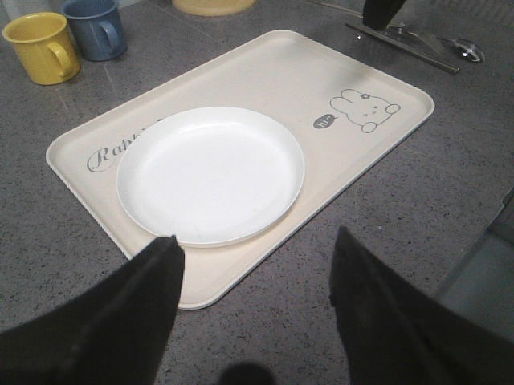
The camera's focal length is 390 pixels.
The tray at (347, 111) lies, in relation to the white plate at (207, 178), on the right side of it in the image.
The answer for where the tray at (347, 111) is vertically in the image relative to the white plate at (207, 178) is up.
